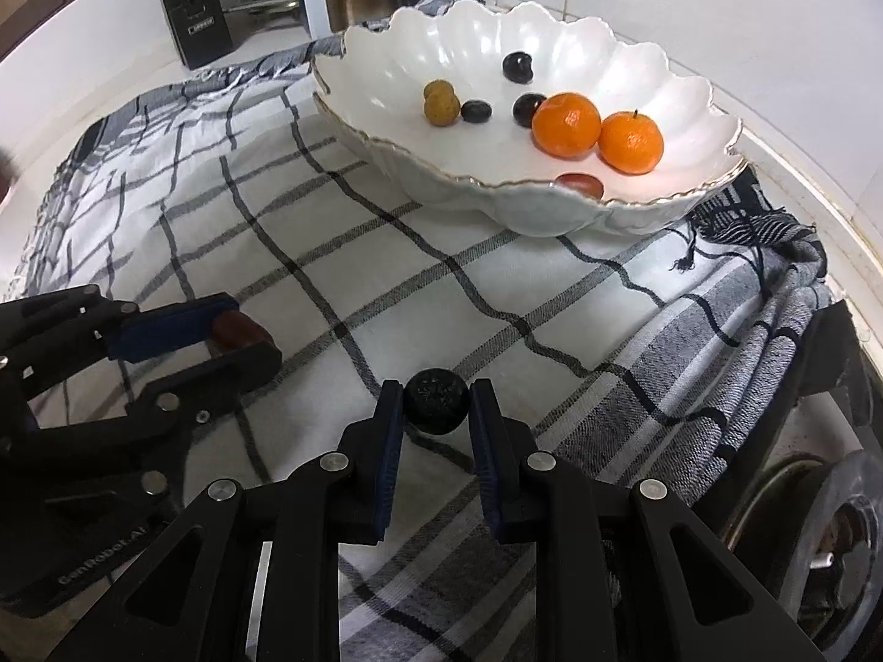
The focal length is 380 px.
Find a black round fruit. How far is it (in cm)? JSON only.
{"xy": [435, 396], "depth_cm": 11.6}
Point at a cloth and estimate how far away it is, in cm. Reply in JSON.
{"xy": [641, 358], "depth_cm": 14.1}
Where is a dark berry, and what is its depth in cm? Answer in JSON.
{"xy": [529, 102], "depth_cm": 23.4}
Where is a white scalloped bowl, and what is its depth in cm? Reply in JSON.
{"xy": [489, 168], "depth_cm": 22.4}
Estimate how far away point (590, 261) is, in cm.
18.5
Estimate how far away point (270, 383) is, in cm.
15.7
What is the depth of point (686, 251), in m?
0.192
